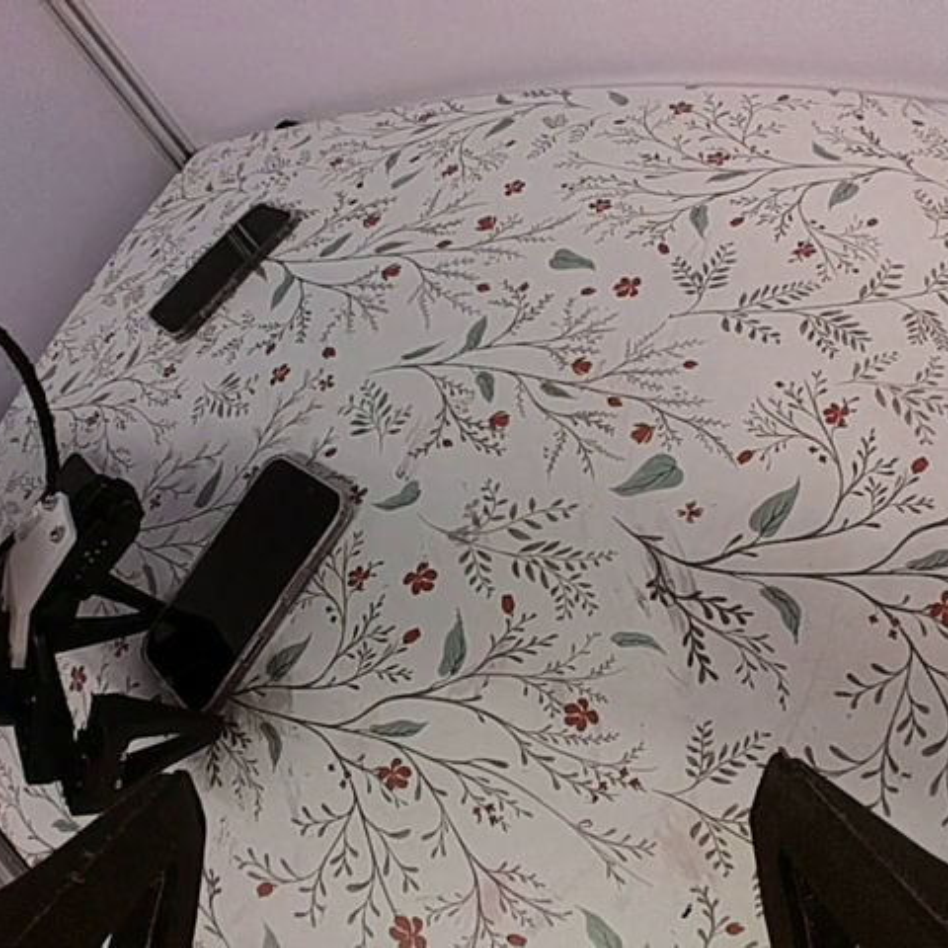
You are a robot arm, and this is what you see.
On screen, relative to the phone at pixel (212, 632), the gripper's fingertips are lower.
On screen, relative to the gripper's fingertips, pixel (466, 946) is lower.
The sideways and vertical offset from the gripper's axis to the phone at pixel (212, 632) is 0.142 metres left and 0.142 metres down.
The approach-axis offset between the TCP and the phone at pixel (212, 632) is 0.216 metres.
